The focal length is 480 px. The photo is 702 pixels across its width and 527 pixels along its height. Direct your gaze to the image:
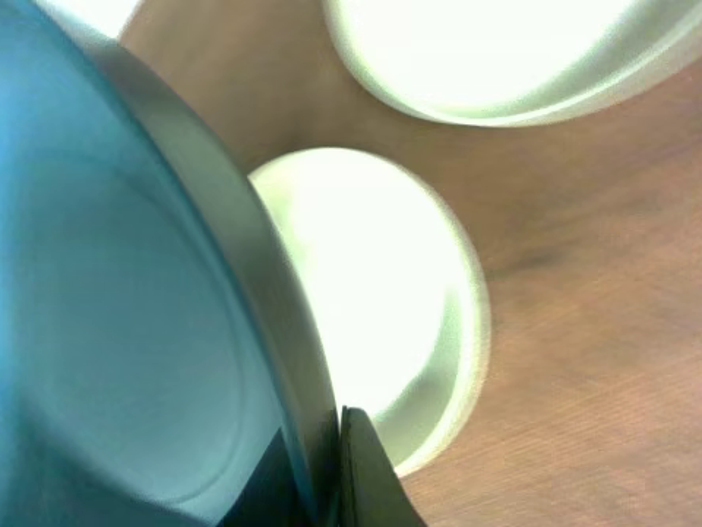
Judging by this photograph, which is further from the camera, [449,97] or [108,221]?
[449,97]

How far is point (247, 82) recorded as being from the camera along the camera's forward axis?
372 mm

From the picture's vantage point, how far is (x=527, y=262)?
0.269m

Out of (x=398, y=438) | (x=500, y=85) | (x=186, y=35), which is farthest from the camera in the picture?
(x=186, y=35)

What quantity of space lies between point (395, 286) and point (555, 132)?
126 millimetres

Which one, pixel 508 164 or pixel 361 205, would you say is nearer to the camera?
pixel 508 164

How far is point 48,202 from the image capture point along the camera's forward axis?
0.417 feet

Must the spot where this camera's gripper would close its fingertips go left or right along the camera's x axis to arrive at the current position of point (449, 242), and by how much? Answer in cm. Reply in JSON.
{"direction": "right", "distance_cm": 6.6}

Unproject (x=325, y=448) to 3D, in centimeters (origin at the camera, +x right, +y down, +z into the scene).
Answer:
(-0.4, 2.9, 7.6)

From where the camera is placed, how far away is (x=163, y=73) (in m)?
0.425

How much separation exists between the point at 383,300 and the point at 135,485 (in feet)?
0.649

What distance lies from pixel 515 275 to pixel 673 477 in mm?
119

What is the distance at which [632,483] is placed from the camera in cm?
24.6

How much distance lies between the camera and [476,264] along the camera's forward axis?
0.283 metres

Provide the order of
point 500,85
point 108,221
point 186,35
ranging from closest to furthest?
point 108,221 < point 500,85 < point 186,35

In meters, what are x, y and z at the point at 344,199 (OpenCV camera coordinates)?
(-0.005, -0.042, 0.316)

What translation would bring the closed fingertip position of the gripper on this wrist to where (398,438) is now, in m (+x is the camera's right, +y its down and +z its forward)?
(0.038, 0.078, 0.215)

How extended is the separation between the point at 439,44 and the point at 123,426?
26.2 centimetres

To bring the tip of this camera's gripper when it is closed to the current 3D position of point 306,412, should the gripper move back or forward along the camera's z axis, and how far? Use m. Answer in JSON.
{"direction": "back", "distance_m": 0.020}

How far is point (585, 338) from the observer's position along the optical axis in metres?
0.255

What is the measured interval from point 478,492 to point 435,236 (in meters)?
0.153

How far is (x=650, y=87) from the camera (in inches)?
9.41

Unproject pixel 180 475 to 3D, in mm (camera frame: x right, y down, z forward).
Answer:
(-50, 62, 135)

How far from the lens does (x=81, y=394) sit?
0.141 m

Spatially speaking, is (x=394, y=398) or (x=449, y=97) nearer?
(x=449, y=97)

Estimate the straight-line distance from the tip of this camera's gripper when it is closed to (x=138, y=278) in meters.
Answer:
0.066

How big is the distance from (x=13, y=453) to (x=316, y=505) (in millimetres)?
141
